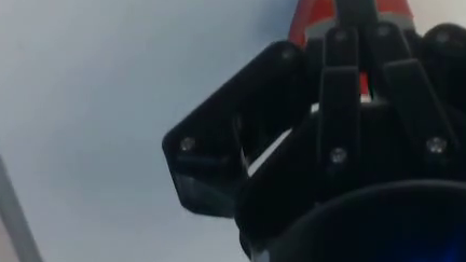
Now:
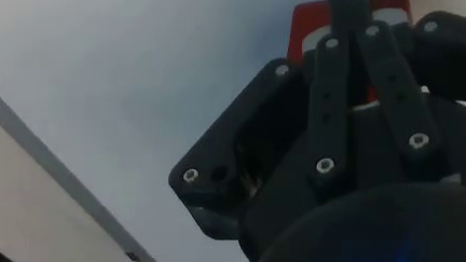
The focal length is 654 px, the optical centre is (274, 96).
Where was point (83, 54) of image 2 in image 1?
[116, 178]
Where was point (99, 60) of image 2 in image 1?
[127, 184]
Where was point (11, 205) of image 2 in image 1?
out of view
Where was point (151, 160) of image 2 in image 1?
out of view
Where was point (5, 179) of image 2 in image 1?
out of view
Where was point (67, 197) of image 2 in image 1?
out of view
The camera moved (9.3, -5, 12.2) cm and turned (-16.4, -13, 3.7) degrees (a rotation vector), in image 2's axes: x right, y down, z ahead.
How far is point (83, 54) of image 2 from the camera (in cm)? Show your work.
In image 1: (116, 178)
Lens distortion: small
Corrected for the turn = (116, 178) rotated by (16.4, 13, -3.7) degrees = (267, -6)
Parallax in x = 267 - 83 = 184 px
Pixels from centre = 267 - 274 = -7 px
Depth = (focal length · move right - pixels from centre · move ahead) / parallax = (654 · 9.3 - (-7) · 12.2) / 184 = (6082.2 - (-85.4)) / 184 = 6167.6 / 184 = 33.5 cm
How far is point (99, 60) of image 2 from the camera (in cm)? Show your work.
In image 1: (127, 184)
Lens distortion: small
Corrected for the turn = (127, 184) rotated by (16.4, 13, -3.7) degrees = (278, -1)
Parallax in x = 278 - 99 = 179 px
Pixels from centre = 278 - 274 = 4 px
Depth = (focal length · move right - pixels from centre · move ahead) / parallax = (654 · 9.3 - 4 · 12.2) / 179 = (6082.2 - 48.8) / 179 = 6033.4 / 179 = 33.7 cm
